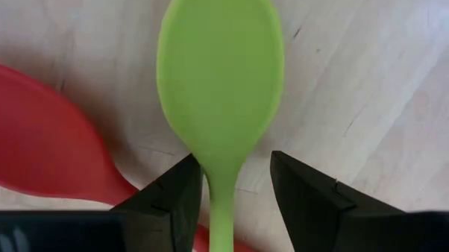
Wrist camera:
| gripper-frame offset to the green spoon at <221, 51> | Left: 0.8 centimeters, then up: 4.9 centimeters, then back: 1.6 centimeters |
| sideways move to the red spoon at <40, 155> | Left: 6.9 centimeters |
